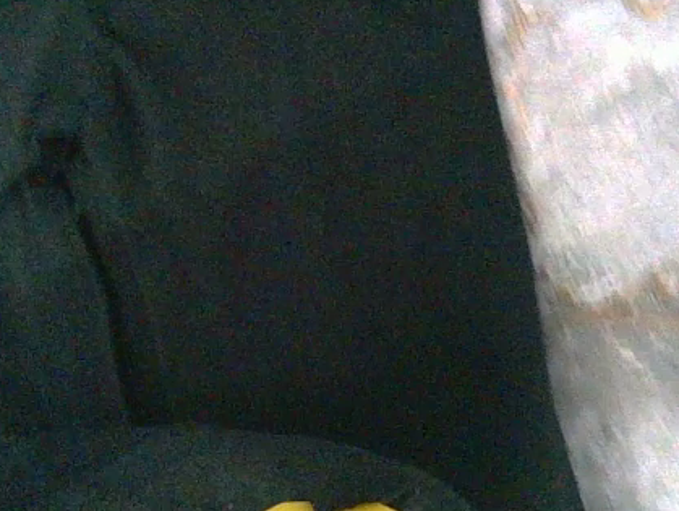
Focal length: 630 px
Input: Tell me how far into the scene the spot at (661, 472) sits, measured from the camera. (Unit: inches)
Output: 6.2 inches
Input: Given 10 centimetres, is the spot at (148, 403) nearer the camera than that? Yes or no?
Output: no
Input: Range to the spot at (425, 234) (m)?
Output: 0.175 metres
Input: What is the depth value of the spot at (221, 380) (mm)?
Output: 210 millimetres
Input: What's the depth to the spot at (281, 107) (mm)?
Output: 188 millimetres
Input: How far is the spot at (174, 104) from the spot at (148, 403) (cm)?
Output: 10.7 centimetres
